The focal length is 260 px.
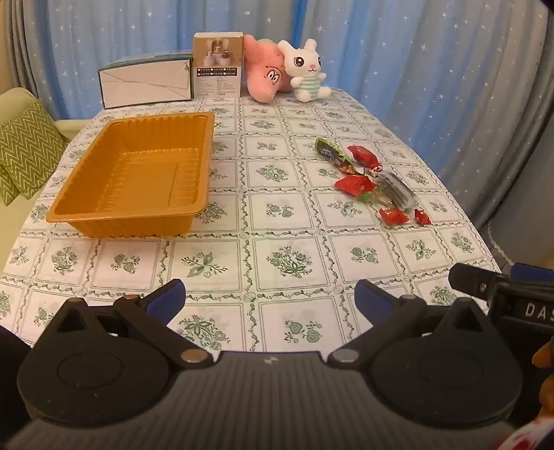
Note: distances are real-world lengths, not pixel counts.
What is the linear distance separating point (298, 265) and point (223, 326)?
11.5 centimetres

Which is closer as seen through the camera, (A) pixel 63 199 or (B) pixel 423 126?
(A) pixel 63 199

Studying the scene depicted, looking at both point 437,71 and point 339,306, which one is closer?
point 339,306

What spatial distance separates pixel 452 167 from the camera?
3.376ft

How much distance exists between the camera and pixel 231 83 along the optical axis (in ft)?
2.089

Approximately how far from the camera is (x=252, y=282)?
0.281 m

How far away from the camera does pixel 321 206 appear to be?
0.379m

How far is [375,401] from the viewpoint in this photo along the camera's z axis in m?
0.042

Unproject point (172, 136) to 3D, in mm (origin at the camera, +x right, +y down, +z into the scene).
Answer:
(-183, -153, 443)

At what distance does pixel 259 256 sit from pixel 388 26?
94.2 cm

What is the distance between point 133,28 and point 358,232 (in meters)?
1.100

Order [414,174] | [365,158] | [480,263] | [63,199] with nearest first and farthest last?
[63,199]
[480,263]
[365,158]
[414,174]

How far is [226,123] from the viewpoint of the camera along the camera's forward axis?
53.6 cm

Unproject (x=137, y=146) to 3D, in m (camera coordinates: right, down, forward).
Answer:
(-0.255, -0.139, 0.438)

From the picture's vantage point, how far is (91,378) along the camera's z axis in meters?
0.042

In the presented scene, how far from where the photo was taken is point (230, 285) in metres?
0.277

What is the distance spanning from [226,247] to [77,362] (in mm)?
267

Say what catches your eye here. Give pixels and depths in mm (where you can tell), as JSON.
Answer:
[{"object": "small brown carton", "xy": [218, 66], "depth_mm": 596}, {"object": "white box", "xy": [145, 82], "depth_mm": 569}, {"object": "pink plush", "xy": [267, 73], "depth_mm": 629}, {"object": "empty orange plastic tray", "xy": [104, 194], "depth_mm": 355}, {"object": "green cushion", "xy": [24, 149]}, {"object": "white rabbit plush", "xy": [308, 73], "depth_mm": 619}]
